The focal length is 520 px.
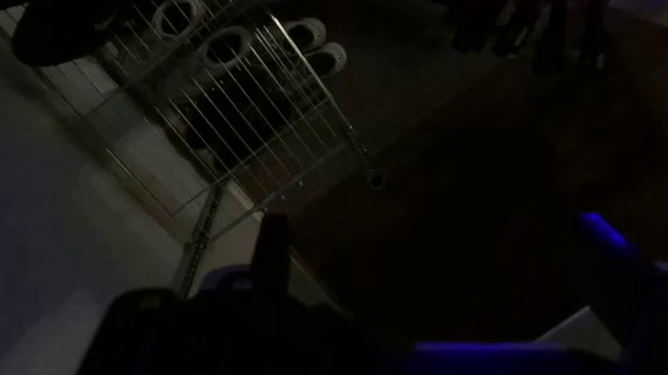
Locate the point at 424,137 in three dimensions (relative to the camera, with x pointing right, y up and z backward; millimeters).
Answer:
(348, 191, -1991)

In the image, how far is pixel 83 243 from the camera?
32.87 inches

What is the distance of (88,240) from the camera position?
855 millimetres

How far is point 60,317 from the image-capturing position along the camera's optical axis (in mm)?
698

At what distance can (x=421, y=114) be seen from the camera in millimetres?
1963

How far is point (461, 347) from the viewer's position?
96 mm

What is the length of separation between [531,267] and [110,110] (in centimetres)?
177.5

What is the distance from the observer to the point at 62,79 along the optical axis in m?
1.089

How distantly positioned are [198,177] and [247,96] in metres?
0.267

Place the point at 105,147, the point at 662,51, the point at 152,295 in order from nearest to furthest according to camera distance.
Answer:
1. the point at 152,295
2. the point at 105,147
3. the point at 662,51

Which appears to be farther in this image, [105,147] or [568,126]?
[568,126]

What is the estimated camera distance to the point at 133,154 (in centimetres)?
117.7

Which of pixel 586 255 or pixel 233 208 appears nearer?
pixel 586 255

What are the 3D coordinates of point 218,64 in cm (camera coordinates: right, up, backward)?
(-29.4, 31.4, -131.2)

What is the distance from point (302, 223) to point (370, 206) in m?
0.280

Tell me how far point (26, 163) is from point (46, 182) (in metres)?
0.041

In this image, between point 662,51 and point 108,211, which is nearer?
point 108,211

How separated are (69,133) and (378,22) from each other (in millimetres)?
1172

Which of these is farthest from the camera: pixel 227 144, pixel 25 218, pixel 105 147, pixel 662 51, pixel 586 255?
pixel 662 51

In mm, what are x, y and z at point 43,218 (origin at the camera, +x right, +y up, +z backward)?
(-442, -48, -787)

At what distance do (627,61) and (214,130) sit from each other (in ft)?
5.072

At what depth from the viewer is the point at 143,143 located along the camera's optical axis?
48.82 inches

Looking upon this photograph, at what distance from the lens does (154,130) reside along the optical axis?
1339mm
